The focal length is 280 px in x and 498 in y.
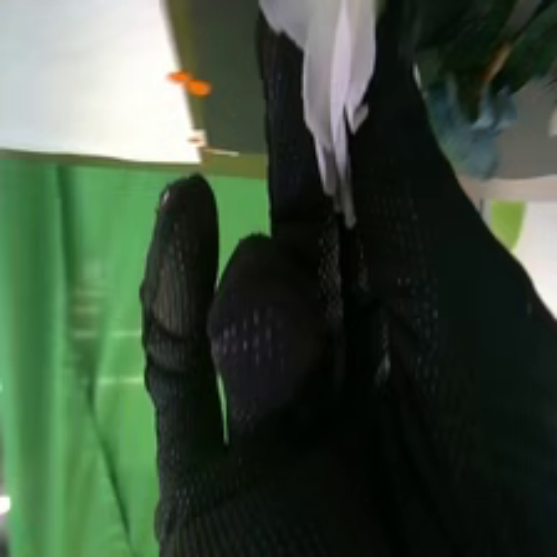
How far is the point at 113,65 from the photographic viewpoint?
18.5 cm

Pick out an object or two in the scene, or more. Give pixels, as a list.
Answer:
- white flower (334, 75)
